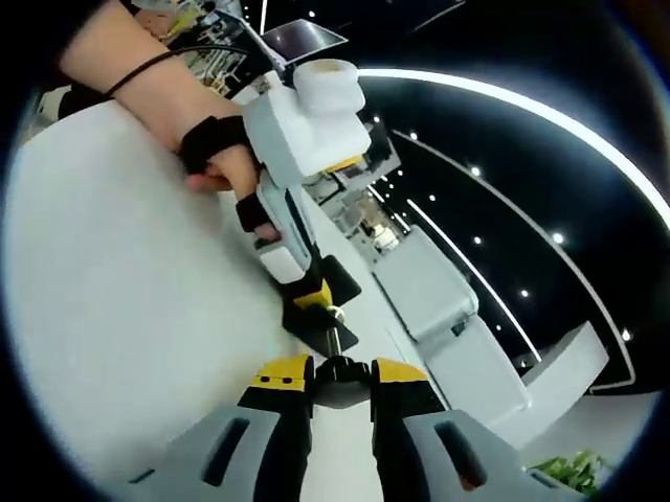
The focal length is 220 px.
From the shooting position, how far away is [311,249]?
17.6 centimetres

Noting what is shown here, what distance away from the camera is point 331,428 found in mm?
111

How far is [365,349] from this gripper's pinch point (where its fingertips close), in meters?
0.166

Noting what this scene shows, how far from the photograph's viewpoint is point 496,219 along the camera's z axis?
10.327 ft

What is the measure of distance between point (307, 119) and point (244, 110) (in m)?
0.039

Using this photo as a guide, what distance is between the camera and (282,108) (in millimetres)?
96

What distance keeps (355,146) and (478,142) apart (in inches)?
129.85

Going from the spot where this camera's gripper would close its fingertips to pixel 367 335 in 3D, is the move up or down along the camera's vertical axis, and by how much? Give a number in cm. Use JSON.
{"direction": "down", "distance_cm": 7.6}

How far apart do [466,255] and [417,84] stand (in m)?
3.669

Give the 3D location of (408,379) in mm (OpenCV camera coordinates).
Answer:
(27, 54, 79)

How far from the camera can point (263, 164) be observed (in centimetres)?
11.6

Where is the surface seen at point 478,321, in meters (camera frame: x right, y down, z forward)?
(0.456, 0.238, 0.622)

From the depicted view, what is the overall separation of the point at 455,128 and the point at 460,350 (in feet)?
10.503

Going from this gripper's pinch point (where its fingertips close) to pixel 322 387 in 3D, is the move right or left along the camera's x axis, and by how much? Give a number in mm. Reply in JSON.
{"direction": "left", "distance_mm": 22}

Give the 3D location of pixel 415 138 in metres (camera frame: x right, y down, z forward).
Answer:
(1.338, -2.144, 3.649)

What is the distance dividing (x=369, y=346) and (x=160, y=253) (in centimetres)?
27.9

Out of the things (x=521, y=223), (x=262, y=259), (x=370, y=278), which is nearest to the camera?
(x=262, y=259)

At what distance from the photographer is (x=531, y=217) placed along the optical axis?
2.216 metres

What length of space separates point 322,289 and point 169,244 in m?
0.113

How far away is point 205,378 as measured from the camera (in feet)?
0.219

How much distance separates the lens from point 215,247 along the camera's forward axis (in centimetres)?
12.8

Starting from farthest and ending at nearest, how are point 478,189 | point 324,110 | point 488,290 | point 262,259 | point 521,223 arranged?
1. point 488,290
2. point 478,189
3. point 521,223
4. point 262,259
5. point 324,110

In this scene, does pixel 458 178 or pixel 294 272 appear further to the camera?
pixel 458 178

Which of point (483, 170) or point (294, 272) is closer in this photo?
point (294, 272)

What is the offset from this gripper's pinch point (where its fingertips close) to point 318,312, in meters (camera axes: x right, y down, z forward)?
(-0.029, -0.013, 0.023)

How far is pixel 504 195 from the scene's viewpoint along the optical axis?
2.413m
